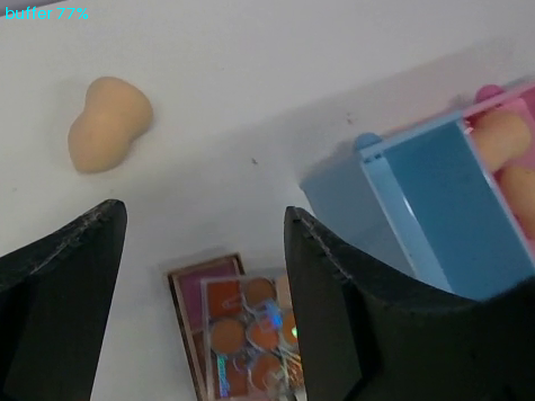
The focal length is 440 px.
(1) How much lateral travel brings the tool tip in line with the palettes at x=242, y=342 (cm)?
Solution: right by 1.9
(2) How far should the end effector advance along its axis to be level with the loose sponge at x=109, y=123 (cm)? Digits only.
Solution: 8.5
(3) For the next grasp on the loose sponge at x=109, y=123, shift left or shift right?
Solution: left
